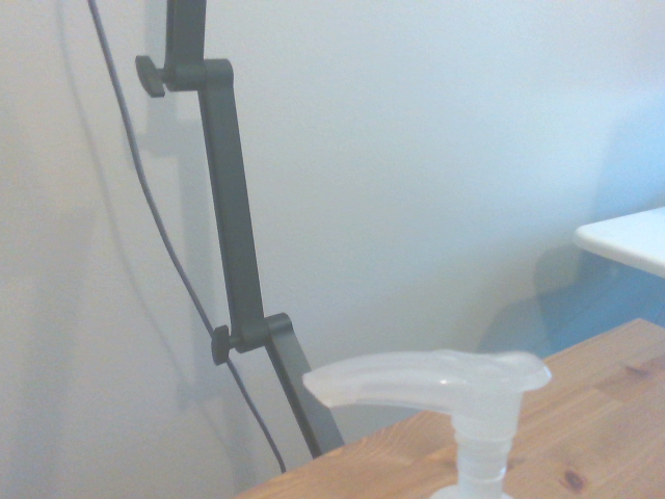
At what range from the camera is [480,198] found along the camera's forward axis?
96.1 centimetres

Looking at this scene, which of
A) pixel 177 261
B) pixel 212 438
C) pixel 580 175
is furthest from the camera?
pixel 580 175

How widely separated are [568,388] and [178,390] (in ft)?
1.436

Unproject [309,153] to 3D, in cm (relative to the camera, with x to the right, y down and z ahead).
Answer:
(-2.8, -11.5, 74.9)

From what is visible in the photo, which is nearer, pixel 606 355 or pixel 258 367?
pixel 606 355

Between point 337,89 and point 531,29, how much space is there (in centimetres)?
34.0

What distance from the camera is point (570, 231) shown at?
3.730 ft

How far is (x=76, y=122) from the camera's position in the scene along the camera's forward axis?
1.927ft

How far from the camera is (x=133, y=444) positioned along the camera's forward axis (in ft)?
2.434

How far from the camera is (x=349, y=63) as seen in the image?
0.739 meters

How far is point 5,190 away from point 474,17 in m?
0.596

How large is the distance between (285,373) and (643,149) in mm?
927

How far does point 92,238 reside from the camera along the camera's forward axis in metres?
0.633

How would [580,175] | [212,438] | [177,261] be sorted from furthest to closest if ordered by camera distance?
[580,175] > [212,438] > [177,261]

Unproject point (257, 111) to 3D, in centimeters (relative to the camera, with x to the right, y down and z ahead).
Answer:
(-8.3, -15.1, 69.1)

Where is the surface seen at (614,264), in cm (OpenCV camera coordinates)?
(56.4, 3.0, 127.2)

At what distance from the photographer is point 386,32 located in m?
0.753

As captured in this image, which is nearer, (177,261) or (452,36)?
(177,261)

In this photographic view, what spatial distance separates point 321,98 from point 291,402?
0.358m

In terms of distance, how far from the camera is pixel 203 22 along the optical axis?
509 mm

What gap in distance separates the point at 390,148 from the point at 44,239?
16.87 inches

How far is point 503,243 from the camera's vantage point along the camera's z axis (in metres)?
1.035

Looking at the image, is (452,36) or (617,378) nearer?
(617,378)
